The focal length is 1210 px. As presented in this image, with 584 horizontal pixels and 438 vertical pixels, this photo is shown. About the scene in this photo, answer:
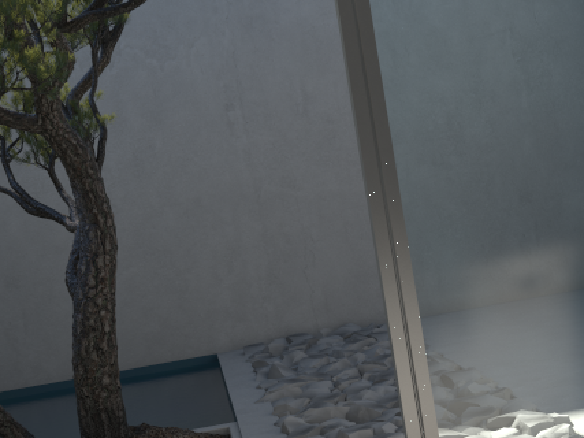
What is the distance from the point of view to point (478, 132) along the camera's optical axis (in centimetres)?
160

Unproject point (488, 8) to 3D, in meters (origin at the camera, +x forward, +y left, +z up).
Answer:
(1.60, -0.26, 0.28)

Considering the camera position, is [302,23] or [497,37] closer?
[497,37]

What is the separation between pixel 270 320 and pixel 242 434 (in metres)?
2.68

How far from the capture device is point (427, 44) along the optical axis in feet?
5.23

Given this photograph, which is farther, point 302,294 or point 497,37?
point 302,294

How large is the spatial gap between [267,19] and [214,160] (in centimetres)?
93

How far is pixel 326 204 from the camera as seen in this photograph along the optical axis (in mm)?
7492

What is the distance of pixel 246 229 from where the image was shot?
7.44 m

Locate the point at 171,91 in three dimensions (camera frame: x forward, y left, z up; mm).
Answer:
(7392, 732, 780)

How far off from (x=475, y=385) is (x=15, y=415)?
17.6 feet

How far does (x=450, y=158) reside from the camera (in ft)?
5.24

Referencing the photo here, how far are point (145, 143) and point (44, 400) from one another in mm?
1638

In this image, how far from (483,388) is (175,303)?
232 inches

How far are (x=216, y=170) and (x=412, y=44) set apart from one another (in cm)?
586

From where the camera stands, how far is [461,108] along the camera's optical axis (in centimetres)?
160

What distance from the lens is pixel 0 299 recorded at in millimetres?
7303

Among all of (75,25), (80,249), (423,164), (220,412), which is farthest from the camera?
(220,412)

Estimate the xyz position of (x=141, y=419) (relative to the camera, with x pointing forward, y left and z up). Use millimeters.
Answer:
(5819, 718, -958)

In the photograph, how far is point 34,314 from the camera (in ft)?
24.0

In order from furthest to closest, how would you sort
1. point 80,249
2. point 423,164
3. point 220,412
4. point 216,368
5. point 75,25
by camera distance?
point 216,368
point 220,412
point 80,249
point 75,25
point 423,164

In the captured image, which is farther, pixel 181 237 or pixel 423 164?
pixel 181 237

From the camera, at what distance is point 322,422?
476 cm
